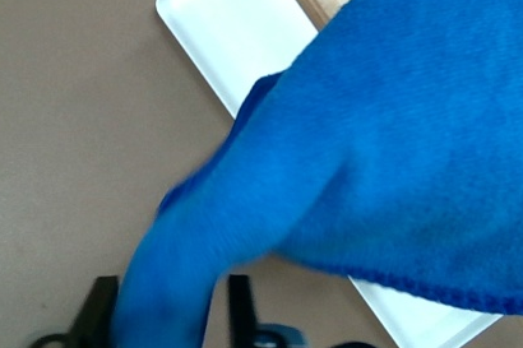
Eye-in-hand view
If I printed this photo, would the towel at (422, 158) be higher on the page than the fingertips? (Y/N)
Y
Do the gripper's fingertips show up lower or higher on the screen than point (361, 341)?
higher
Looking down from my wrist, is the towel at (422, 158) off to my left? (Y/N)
N
